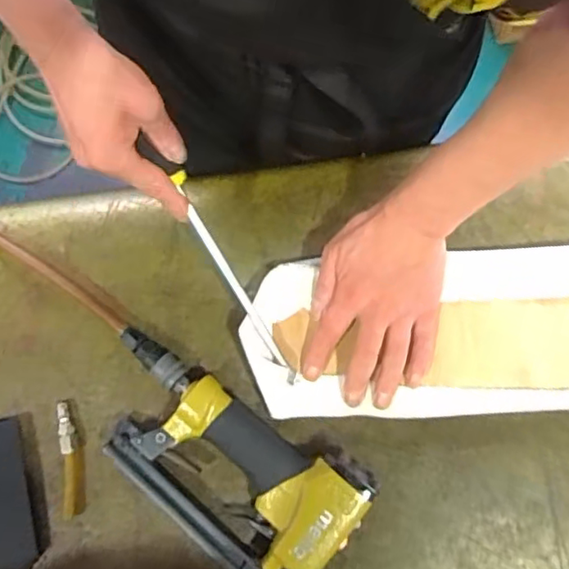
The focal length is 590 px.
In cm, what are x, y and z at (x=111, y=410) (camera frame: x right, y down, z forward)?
(-15.3, 11.1, 52.9)

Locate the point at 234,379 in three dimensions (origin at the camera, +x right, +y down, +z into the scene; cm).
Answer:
(-4.5, 8.4, 53.4)

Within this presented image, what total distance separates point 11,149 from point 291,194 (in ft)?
3.434

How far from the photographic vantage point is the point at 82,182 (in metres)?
1.324

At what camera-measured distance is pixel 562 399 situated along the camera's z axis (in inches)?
19.74

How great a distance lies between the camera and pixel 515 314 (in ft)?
1.670

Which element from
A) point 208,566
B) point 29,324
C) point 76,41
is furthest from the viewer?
point 29,324

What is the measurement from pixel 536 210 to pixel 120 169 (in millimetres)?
375

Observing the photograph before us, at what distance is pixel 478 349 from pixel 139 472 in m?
0.299

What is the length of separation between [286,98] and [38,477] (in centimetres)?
38.1

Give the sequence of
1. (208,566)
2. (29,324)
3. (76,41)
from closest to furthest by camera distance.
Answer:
(76,41) → (208,566) → (29,324)

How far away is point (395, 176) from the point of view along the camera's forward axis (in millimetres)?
570

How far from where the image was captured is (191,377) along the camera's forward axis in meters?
0.523

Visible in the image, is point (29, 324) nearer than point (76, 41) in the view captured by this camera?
No

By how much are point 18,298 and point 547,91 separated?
0.468 m

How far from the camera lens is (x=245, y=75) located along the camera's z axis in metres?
0.433

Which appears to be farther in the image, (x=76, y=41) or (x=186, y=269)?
(x=186, y=269)

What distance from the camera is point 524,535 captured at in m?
0.498

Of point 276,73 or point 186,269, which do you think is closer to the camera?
point 276,73

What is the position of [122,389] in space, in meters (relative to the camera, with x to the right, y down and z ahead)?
(-0.145, 0.093, 0.533)

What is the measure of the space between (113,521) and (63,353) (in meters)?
0.150

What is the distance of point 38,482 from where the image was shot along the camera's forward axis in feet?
1.686

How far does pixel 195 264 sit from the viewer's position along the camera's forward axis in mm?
549
